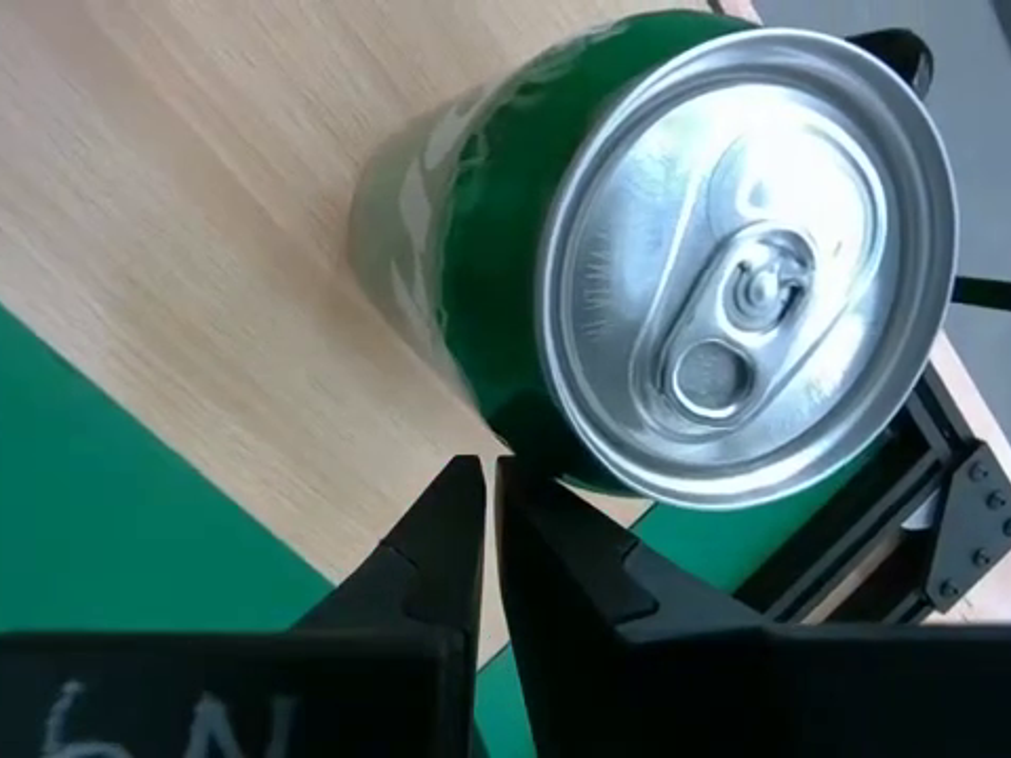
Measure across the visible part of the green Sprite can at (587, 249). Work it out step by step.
Physical size ≈ 12.6 cm
Endpoints: (353, 227), (950, 283)
Size in the image = √((950 - 353)² + (283 - 227)²) = 600 px
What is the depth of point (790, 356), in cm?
9.9
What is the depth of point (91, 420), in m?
0.186
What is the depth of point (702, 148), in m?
0.086
